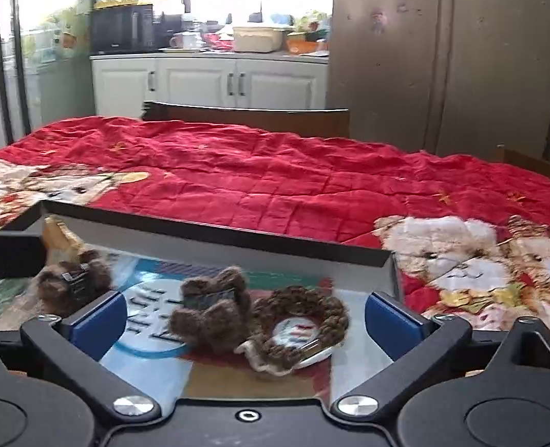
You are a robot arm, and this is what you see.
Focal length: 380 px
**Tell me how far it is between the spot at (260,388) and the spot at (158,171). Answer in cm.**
~35.5 cm

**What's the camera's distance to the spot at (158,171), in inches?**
~19.2 in

